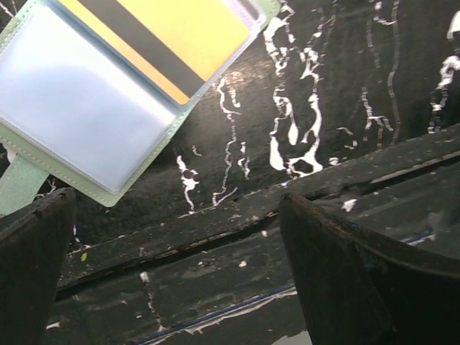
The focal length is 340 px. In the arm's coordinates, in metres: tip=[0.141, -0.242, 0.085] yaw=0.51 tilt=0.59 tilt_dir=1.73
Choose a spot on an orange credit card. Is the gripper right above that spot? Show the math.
Orange credit card: at (172, 16)
Where the gripper would land: (153, 154)
Offset right in the image ≈ 0.010 m
Offset up in the image ≈ 0.078 m
Image right, in the arm's axes = (cos(yaw), sin(yaw)) = (cos(0.51), sin(0.51)) = (0.873, 0.488)
Image up, in the arm's axes = (-sin(yaw), cos(yaw)) = (-0.488, 0.873)
Move = offset right * image right + offset up * image up = 0.010 * (0.873, 0.488) + 0.078 * (-0.488, 0.873) = (-0.029, 0.073) m
Goal = tip + move = (0.141, -0.242) + (-0.029, 0.073) = (0.112, -0.169) m
Distance to move = sqrt((-0.029)^2 + 0.073^2) = 0.079 m
Lined up (within 0.02 m)? 0.079 >= 0.02, so no
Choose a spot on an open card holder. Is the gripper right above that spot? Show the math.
Open card holder: at (76, 110)
Where the gripper would land: (153, 154)
Offset right in the image ≈ -0.042 m
Offset up in the image ≈ 0.030 m
Image right, in the arm's axes = (cos(yaw), sin(yaw)) = (cos(0.51), sin(0.51)) = (0.873, 0.488)
Image up, in the arm's axes = (-sin(yaw), cos(yaw)) = (-0.488, 0.873)
Move = offset right * image right + offset up * image up = -0.042 * (0.873, 0.488) + 0.030 * (-0.488, 0.873) = (-0.051, 0.006) m
Goal = tip + move = (0.141, -0.242) + (-0.051, 0.006) = (0.090, -0.236) m
Distance to move = sqrt((-0.051)^2 + 0.006^2) = 0.051 m
Lined up (within 0.02 m)? 0.051 >= 0.02, so no
